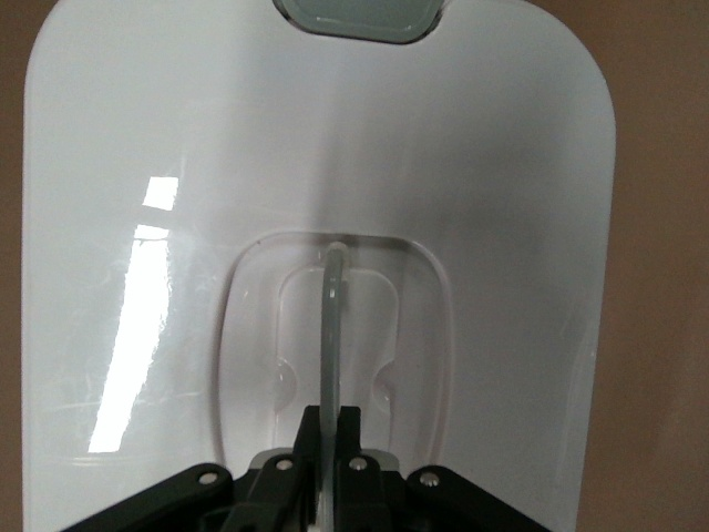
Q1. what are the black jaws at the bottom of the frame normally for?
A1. They're for gripping and holding objects.

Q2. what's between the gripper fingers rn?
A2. a thin translucent upright strip

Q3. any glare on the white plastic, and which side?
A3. yes, bright glare on the left

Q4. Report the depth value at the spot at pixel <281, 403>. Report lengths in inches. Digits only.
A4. 7.9

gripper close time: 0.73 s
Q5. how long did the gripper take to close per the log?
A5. It took 0.73 s to close.

